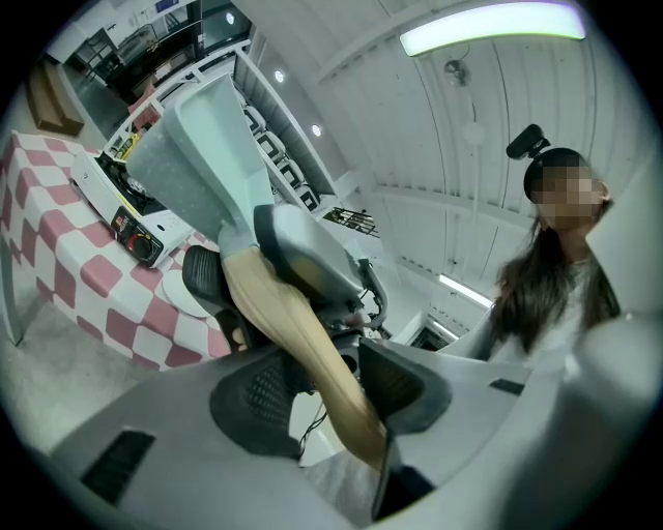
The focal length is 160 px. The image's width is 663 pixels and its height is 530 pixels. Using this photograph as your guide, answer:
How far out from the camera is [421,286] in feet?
12.725

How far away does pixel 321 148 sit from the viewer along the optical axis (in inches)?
84.22

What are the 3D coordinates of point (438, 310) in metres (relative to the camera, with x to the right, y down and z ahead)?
(3.181, 1.341, 4.053)

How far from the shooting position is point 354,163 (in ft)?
7.383

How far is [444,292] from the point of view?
3.128 meters

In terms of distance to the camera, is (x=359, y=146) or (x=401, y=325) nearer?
(x=359, y=146)

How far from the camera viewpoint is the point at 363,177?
7.631ft

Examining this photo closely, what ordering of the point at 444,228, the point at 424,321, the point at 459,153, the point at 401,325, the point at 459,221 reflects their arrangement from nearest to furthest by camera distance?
the point at 459,153, the point at 459,221, the point at 444,228, the point at 401,325, the point at 424,321

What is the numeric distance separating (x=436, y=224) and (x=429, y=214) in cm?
19.0

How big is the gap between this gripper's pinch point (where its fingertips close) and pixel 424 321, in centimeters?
577.4

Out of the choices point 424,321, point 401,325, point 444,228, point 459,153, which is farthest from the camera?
point 424,321

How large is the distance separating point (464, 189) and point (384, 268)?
3668 millimetres

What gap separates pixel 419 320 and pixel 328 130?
17.011ft

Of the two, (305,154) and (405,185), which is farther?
(405,185)

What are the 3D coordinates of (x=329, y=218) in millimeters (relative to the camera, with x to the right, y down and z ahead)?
(-79, -1714, 5628)

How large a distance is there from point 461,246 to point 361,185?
6.248 feet

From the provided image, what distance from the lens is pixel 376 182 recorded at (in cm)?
250.1

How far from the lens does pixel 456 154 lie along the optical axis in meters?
1.164

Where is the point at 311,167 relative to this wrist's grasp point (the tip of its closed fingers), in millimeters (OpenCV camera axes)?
(-246, -1182, 1504)

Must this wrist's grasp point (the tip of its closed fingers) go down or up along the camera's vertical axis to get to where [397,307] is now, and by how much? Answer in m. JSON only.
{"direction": "down", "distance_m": 1.176}

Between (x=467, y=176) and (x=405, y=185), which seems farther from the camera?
(x=405, y=185)

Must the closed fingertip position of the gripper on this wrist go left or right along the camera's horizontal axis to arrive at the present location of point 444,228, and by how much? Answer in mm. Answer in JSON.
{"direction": "right", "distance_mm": 1711}

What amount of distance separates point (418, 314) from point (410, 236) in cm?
234.8

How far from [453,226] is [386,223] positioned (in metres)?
1.389

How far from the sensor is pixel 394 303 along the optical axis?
429.9 cm

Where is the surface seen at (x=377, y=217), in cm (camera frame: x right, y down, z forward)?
(91.3, -95.4, 300.0)

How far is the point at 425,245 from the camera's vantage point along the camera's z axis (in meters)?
2.738
